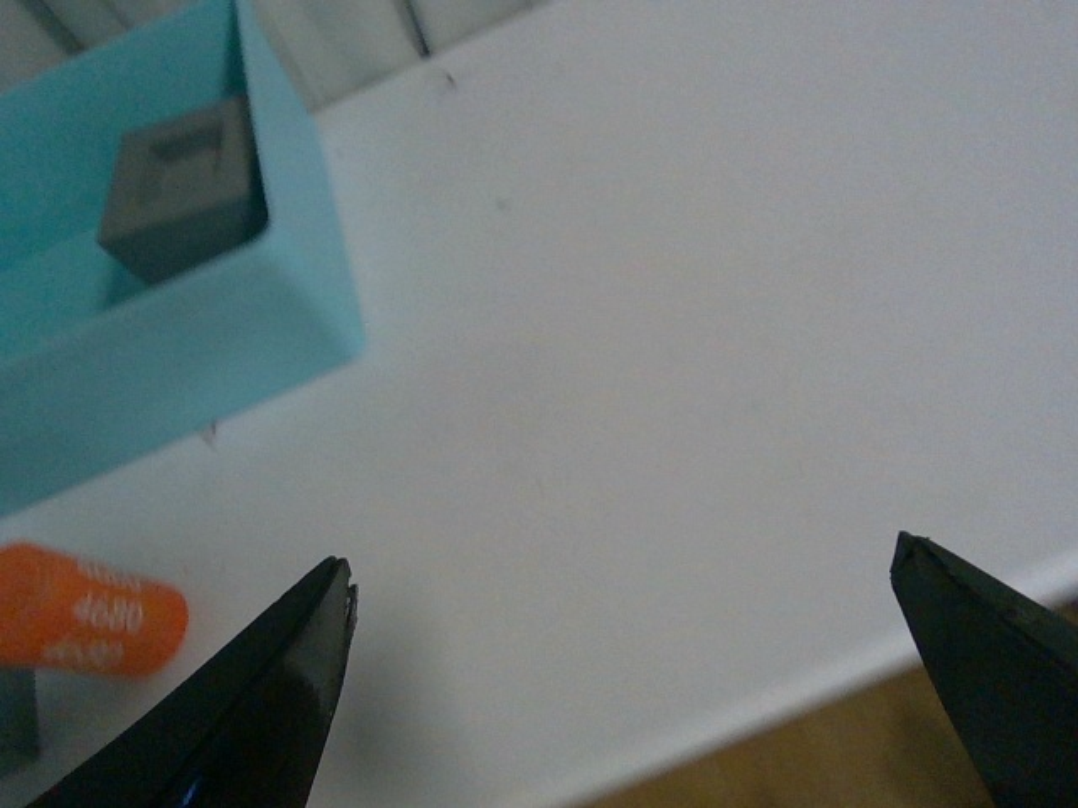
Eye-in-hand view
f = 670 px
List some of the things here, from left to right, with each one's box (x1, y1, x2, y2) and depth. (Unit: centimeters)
- orange cylindrical battery: [0, 542, 187, 677]; 26.9 cm
- dark gray block: [98, 96, 266, 283]; 35.9 cm

